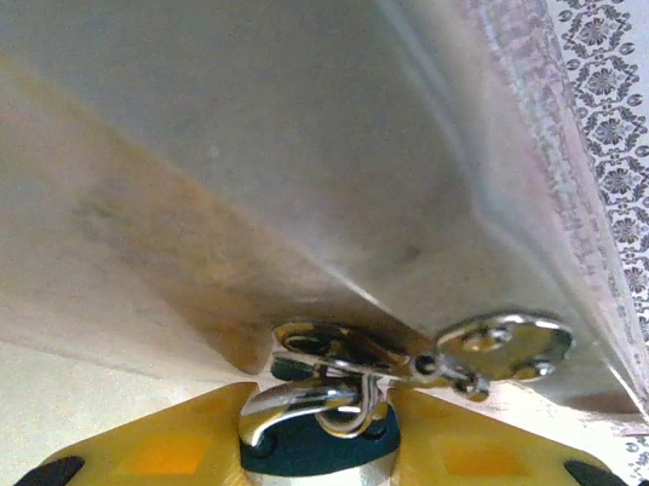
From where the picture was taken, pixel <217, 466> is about 63 mm away.
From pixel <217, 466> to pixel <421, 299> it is 36 mm.
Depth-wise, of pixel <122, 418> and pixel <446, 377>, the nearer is pixel <446, 377>.
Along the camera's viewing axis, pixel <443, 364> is 76 mm out.
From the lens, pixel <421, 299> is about 67 mm away.
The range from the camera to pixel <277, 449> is 76 mm.
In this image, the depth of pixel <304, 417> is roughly 77 mm.
